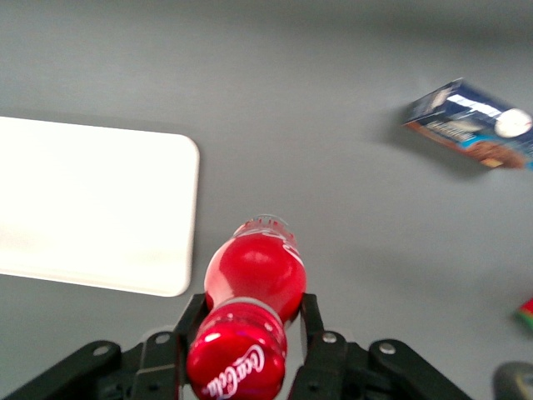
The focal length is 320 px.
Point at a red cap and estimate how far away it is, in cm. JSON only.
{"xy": [236, 360], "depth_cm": 9.3}
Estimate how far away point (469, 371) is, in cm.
52.5
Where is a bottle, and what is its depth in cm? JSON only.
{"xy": [254, 285], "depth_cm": 13.7}
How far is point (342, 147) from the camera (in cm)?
49.9
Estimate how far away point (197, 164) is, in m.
0.52
